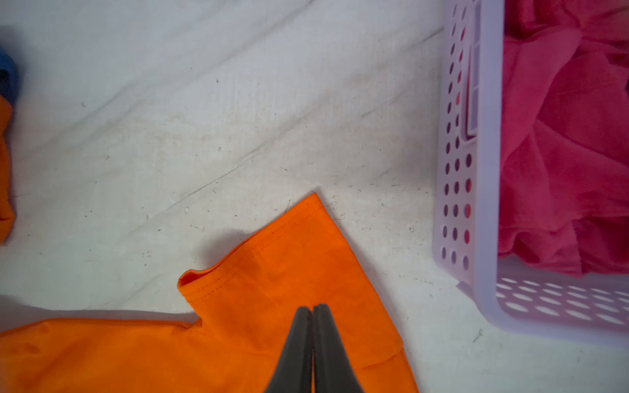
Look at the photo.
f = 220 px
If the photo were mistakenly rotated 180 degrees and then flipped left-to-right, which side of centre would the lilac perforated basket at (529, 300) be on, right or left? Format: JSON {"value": "right"}
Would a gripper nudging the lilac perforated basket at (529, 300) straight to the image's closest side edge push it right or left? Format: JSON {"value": "right"}
